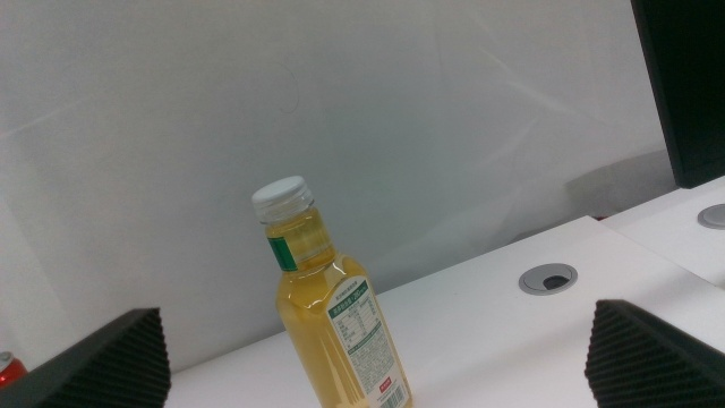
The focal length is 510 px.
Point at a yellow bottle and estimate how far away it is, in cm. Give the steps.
Location: (334, 323)
Edges: (282, 319), (370, 283)
Apparent size = √((370 − 282)² + (319 − 283)²) = 95 px
True size ≈ 6.7 cm
Depth = focal length × true size / apparent size = 510 × 6.7 / 95 = 36.0 cm
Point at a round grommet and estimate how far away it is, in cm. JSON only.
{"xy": [553, 279], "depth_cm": 50.3}
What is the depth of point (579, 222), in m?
0.598
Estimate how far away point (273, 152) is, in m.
0.558
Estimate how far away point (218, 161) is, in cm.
54.9
